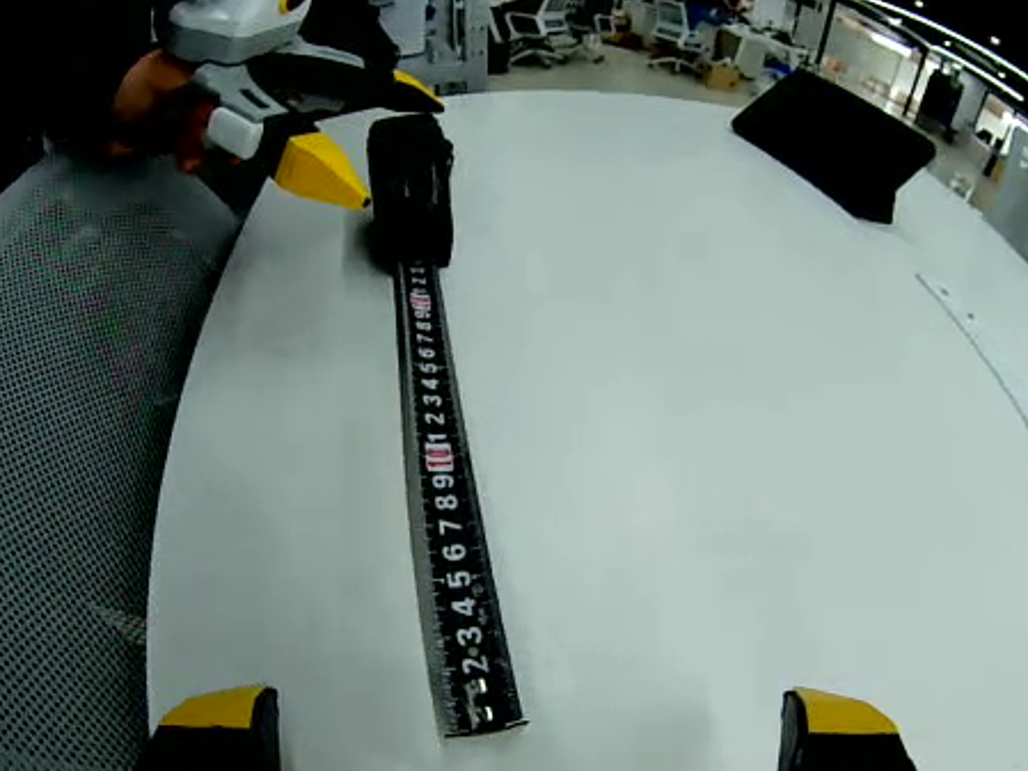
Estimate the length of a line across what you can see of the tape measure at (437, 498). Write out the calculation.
Actual span ≈ 2.5 cm
Endpoints: (410, 504), (475, 492)
Apparent span = √((475 − 410)² + (504 − 492)²) = 66 px
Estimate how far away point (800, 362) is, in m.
0.223
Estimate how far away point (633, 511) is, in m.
0.180
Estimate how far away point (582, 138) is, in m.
0.356
